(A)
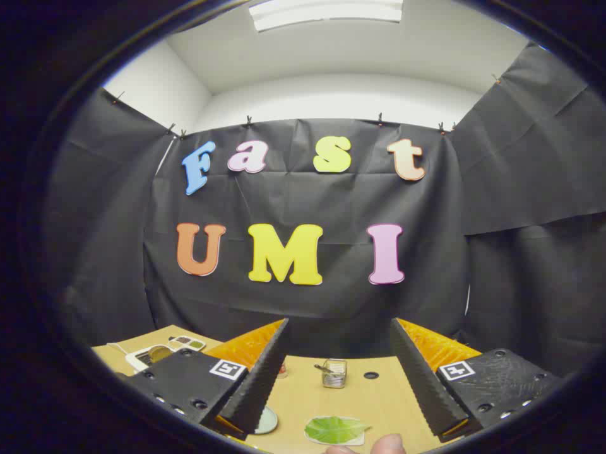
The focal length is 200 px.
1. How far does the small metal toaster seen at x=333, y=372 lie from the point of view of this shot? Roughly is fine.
488 mm
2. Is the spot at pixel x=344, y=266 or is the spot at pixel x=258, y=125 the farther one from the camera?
the spot at pixel x=258, y=125
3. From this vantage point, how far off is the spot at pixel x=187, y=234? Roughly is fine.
1016 mm
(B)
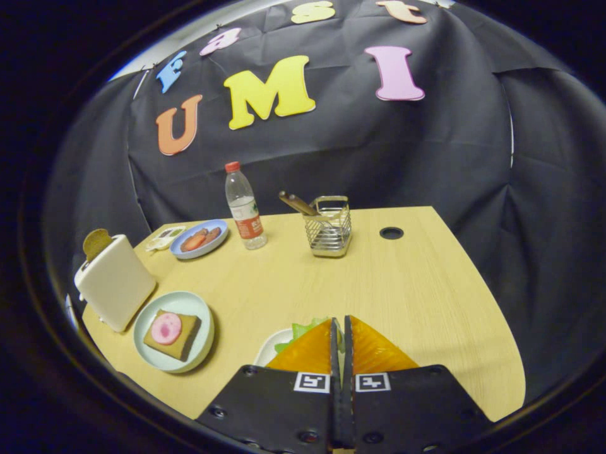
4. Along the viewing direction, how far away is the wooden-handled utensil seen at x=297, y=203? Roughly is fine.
332 mm
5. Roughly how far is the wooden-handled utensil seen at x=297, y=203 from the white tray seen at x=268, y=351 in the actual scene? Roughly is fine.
262 mm
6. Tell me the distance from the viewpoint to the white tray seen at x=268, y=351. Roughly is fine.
223 mm
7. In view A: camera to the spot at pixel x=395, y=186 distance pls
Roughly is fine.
895 mm
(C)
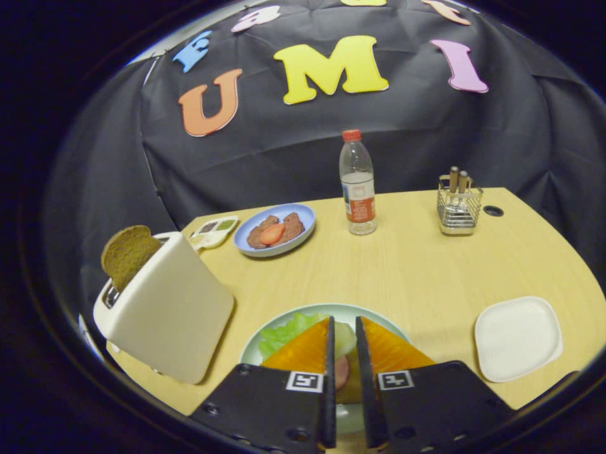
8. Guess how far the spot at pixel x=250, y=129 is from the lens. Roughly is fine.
663 mm
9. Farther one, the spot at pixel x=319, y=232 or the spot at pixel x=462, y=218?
the spot at pixel x=319, y=232
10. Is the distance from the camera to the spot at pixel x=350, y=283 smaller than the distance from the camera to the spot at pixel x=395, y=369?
no
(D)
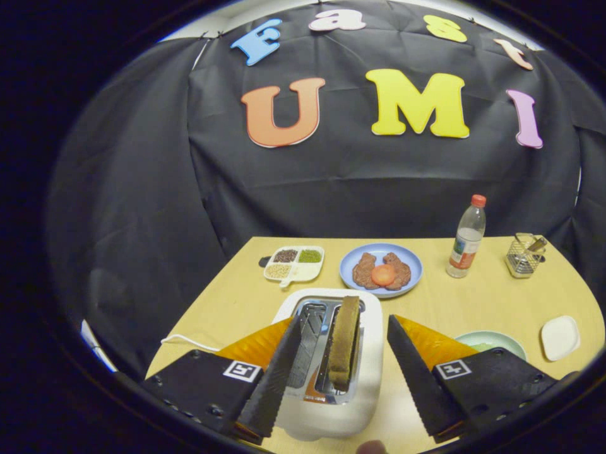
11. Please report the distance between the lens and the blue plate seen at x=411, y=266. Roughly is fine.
452 mm
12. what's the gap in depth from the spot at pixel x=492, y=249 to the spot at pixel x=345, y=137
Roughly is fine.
206 mm
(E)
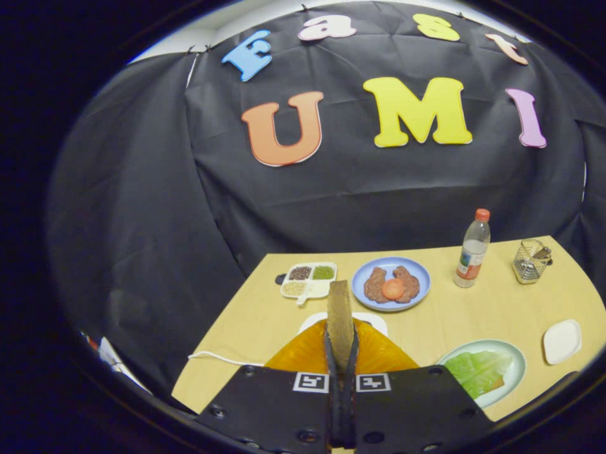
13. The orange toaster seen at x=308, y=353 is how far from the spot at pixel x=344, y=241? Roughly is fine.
724 mm
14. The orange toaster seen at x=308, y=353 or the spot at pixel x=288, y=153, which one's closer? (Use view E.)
the orange toaster seen at x=308, y=353
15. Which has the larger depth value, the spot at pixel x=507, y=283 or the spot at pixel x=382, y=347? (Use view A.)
the spot at pixel x=382, y=347
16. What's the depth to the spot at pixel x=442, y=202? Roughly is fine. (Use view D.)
610 mm
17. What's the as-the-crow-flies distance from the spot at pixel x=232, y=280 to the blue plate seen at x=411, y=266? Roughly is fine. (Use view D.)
489 mm
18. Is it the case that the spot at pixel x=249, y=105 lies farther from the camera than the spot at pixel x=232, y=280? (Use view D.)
yes
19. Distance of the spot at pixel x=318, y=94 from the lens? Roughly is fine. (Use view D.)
576 mm
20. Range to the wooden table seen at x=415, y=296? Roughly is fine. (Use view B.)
261 mm
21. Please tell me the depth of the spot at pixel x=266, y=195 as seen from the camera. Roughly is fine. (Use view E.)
789 mm
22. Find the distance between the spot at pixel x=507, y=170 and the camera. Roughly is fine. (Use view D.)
441 mm
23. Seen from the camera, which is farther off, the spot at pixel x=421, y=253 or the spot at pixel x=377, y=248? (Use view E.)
the spot at pixel x=377, y=248
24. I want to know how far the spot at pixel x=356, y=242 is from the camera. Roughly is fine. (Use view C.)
399 mm
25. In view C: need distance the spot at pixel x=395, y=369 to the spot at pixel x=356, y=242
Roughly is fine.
345 mm
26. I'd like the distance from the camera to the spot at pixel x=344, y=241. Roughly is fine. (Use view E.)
795 mm
